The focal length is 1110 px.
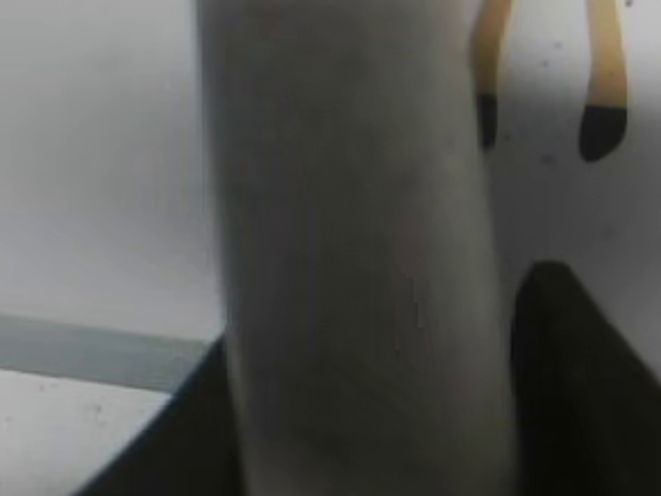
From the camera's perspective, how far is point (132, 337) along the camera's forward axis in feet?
0.520

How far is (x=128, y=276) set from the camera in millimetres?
155

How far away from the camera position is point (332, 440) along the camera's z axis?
3.11 inches

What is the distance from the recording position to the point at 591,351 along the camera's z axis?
0.099 m

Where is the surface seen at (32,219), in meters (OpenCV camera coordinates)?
(-0.040, -0.004, 0.157)

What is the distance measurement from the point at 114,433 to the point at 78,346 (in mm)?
16

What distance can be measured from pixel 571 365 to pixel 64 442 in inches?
3.88

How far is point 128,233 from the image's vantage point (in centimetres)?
15.3

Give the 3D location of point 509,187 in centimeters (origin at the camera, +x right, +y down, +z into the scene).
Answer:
(2.2, -0.7, 13.5)

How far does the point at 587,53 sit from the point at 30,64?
0.073 m

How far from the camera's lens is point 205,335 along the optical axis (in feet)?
0.508

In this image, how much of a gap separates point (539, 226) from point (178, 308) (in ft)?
0.167

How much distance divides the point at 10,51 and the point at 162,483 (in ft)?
0.278

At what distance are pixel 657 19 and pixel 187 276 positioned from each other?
0.070 m

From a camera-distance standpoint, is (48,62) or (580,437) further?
(48,62)

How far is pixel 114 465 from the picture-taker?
0.087 metres

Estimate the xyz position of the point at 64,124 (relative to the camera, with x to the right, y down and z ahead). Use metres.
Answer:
(-0.035, -0.017, 0.151)

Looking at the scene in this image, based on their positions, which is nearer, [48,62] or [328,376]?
[328,376]

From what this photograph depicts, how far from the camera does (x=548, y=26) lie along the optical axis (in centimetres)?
12.7

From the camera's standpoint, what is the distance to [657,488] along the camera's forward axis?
0.079 m
